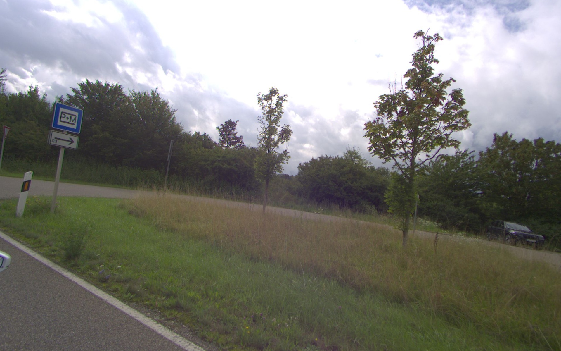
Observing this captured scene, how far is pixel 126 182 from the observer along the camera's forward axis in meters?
22.2

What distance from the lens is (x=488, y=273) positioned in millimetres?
6395

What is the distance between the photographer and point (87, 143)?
78.0ft

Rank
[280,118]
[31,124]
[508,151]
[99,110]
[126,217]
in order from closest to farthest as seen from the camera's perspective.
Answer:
[126,217] → [280,118] → [31,124] → [99,110] → [508,151]

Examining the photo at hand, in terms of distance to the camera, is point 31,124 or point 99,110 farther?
point 99,110

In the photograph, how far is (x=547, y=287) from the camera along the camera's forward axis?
5.98m

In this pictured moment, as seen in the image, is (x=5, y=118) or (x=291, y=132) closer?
(x=291, y=132)

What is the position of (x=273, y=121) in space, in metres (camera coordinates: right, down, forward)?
(-0.36, -2.43, 11.82)

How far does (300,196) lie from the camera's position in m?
27.9

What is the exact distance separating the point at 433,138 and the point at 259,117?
23.5ft

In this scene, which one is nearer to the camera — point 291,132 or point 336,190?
point 291,132

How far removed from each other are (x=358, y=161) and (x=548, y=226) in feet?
52.8

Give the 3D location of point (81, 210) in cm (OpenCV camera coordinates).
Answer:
(-578, 76, 830)

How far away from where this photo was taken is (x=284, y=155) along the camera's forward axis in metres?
12.2

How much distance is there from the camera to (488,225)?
82.1 feet

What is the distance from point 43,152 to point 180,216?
20.5 metres

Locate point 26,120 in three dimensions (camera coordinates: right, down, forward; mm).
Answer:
(-20416, -4789, 23024)

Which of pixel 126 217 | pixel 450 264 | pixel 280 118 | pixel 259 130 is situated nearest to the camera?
pixel 450 264

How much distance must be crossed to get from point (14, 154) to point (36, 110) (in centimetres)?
394

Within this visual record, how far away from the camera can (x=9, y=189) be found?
11043mm

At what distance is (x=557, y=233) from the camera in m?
23.2

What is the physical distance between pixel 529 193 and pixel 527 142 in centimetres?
489

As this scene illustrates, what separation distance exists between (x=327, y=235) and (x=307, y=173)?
18496 mm
